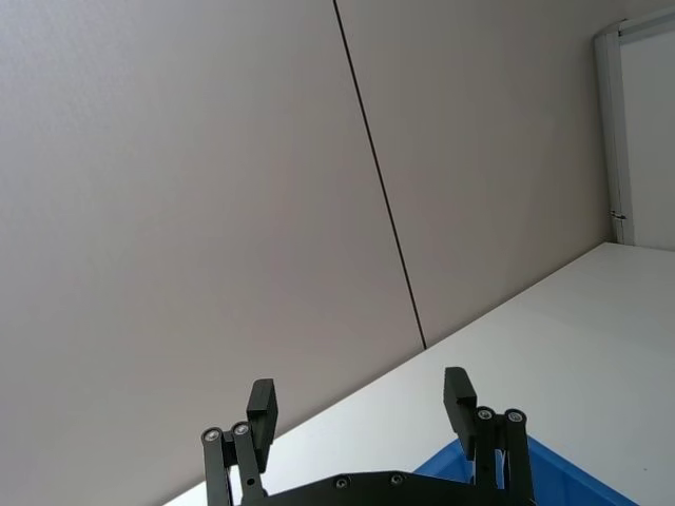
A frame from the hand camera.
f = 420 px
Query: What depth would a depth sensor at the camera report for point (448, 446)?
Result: About 13.5 in.
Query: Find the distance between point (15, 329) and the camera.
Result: About 15.3 in.
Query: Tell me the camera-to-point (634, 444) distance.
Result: About 14.8 in.
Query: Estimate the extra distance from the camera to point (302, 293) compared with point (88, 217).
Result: About 4.4 in.
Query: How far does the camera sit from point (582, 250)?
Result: About 29.1 in.
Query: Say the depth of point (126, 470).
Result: About 17.8 in.
